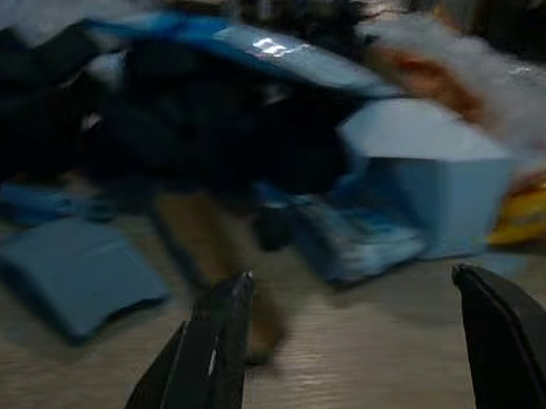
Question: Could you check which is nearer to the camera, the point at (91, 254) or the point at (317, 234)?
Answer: The point at (91, 254) is in front.

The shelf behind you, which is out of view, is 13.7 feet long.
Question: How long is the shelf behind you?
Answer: The shelf behind me is 13.7 feet long.

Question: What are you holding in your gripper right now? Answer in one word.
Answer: Nothing

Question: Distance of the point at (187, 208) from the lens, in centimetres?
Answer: Roughly 31.3 cm.

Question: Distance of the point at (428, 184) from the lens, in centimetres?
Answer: 28.9 cm, roughly.

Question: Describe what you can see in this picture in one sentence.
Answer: A dim, blurry view shows a cluttered pile of pale blue, dark, brown and yellow items on a light surface, with two dark gripper fingers in the foreground.

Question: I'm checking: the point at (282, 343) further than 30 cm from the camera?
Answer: No

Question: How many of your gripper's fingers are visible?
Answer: Two of my gripper's fingers are visible.

